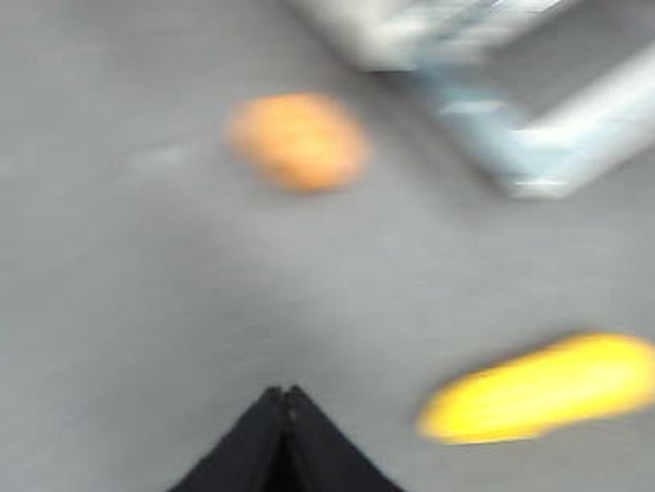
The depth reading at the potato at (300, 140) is 53.0 centimeters.
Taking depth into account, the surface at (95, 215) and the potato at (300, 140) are 18.1 centimeters apart.
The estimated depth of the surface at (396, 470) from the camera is 46.8 centimeters.
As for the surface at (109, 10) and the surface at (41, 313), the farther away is the surface at (109, 10).
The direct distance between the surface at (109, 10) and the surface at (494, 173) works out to 39.0 centimeters.
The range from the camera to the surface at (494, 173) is 56.4 centimeters.
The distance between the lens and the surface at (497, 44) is 61.9 centimeters.
